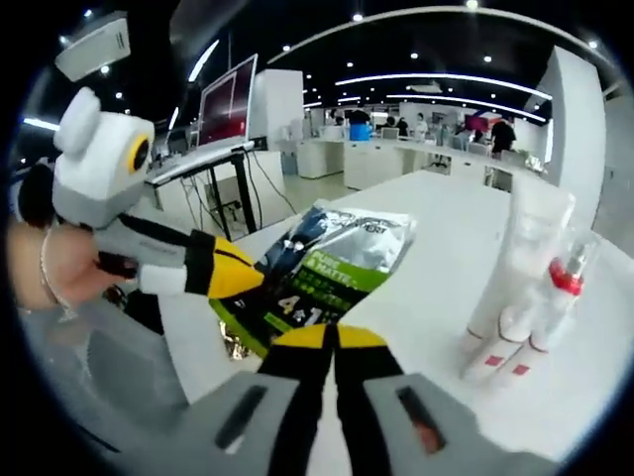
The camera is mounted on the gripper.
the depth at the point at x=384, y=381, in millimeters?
about 56 mm
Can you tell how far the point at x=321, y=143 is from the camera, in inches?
about 136.7 in
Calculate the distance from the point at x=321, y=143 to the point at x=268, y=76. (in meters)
about 1.973 m
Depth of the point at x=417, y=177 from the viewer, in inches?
about 32.8 in
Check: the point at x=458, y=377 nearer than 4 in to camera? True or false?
false
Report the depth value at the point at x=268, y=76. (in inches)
about 128.8 in
